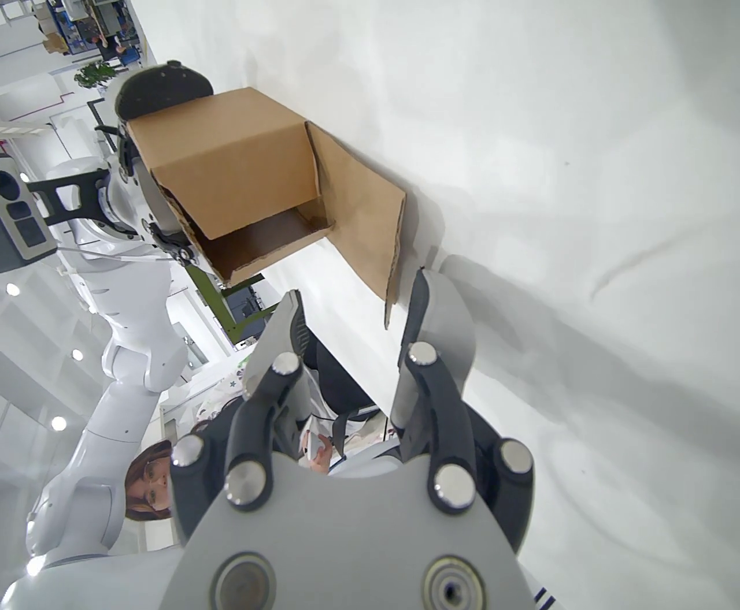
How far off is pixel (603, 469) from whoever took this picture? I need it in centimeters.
Roughly 8.5 cm from the viewpoint.
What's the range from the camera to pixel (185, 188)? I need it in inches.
The depth is 5.0 in.
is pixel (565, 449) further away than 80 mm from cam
yep
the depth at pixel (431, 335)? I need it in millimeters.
It's 89 mm away.
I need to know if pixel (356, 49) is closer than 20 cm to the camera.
yep
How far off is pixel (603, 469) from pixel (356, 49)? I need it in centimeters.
Estimated: 16.3 cm.
